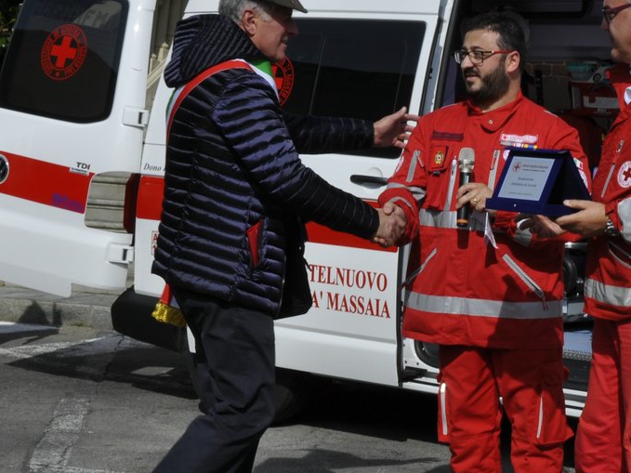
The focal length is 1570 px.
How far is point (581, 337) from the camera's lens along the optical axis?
289 inches

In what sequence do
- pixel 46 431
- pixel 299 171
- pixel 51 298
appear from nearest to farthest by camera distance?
pixel 299 171 < pixel 46 431 < pixel 51 298

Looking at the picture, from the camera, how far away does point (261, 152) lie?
4963mm

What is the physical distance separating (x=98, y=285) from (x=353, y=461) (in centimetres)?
220

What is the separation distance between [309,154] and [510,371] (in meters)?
2.12

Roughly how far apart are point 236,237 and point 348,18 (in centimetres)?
267

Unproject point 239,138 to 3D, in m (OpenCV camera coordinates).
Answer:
(-0.24, -0.31, 4.98)

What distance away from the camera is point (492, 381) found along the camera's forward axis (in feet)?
17.6

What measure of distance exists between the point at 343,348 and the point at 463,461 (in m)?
2.06

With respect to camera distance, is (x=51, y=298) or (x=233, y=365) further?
(x=51, y=298)

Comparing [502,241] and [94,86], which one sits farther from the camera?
[94,86]

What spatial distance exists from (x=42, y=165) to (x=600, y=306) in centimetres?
493

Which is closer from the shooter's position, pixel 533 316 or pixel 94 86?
pixel 533 316

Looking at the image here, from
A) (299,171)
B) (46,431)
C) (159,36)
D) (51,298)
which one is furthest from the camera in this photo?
(159,36)

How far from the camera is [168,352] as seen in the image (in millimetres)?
10388

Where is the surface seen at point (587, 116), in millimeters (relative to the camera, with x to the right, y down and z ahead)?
(1581, -698, 9070)

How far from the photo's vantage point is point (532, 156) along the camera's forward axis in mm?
4695

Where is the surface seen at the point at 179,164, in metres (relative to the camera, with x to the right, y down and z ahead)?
(-0.44, -0.23, 5.18)

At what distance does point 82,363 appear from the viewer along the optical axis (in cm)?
982

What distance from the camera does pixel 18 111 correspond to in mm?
9246

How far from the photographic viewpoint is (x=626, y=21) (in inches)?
184

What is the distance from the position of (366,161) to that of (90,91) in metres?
2.21

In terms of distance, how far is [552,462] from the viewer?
5277mm
